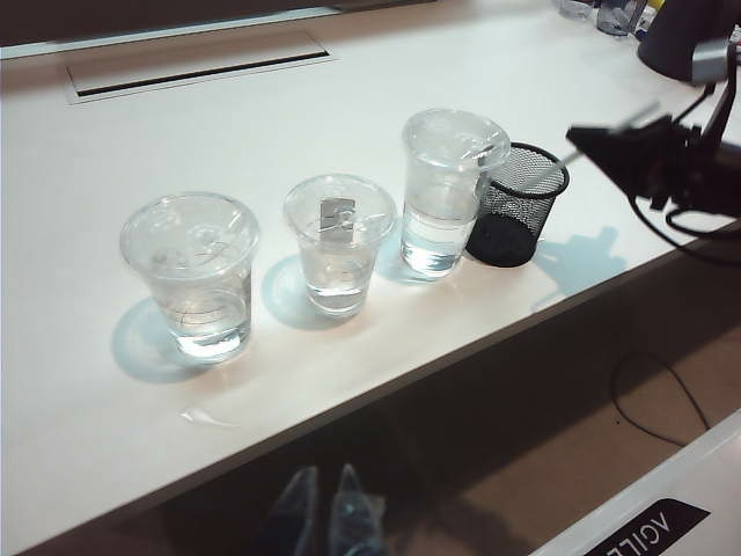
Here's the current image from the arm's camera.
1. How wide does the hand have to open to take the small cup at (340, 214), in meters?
~0.078 meters
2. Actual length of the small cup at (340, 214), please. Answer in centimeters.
~11.9 centimeters
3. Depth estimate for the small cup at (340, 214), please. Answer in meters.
~0.454 meters
